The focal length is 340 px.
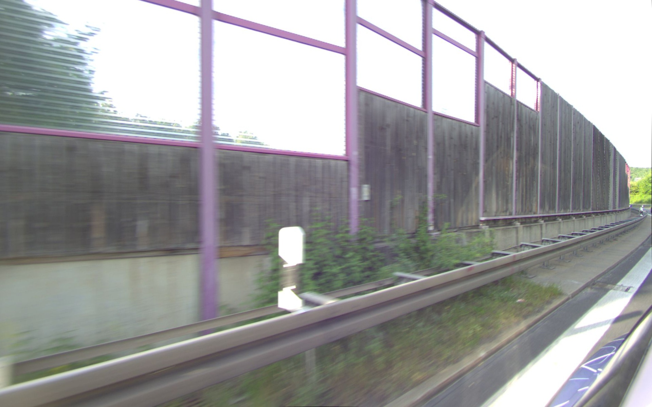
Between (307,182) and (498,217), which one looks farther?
(498,217)

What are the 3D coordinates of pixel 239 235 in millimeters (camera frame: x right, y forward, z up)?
(-966, 3991, -408)

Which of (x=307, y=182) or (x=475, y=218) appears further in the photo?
(x=475, y=218)

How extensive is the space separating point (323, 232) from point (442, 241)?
2.00 meters

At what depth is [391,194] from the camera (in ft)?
17.4

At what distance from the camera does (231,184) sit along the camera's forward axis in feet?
12.9

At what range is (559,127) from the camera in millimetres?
11171

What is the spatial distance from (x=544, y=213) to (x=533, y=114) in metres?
2.78

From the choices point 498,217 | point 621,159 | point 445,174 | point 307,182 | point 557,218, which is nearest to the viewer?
point 307,182

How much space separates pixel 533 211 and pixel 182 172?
9.52 metres

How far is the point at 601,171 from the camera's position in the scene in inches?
658

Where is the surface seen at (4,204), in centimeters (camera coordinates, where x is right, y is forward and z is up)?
(-280, 298, -4)

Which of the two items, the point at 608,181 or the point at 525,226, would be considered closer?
the point at 525,226

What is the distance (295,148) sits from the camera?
14.5ft

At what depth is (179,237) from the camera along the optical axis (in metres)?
3.69

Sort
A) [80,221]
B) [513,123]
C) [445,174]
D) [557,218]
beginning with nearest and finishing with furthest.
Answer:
[80,221] < [445,174] < [513,123] < [557,218]

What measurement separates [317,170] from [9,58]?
3.23 m

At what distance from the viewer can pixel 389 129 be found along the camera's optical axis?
527cm

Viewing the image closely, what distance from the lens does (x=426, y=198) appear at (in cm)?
595

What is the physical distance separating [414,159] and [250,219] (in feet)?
10.1

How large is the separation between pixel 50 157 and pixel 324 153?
295 centimetres

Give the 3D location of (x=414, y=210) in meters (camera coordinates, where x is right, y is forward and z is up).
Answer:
(1.57, 5.73, -0.18)

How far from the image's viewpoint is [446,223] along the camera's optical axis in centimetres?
640
